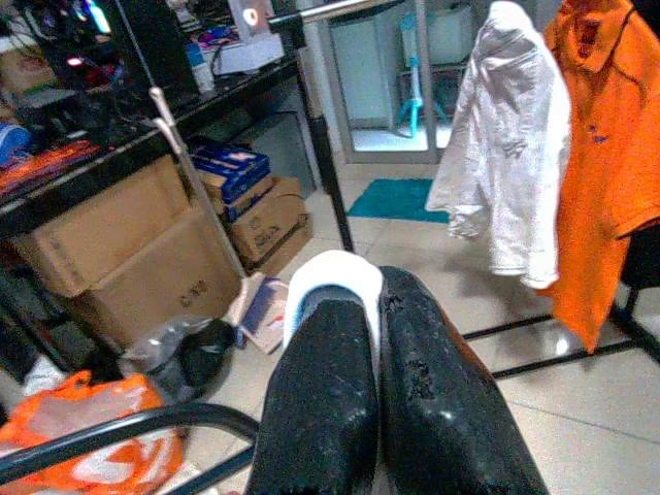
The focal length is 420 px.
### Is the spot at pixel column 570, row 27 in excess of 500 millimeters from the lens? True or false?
True

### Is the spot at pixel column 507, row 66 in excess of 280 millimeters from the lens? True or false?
True

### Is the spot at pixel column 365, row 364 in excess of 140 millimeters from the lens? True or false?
False

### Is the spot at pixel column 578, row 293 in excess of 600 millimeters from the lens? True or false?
True

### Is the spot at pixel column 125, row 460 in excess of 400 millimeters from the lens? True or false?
True

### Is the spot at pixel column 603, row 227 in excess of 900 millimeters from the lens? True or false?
False

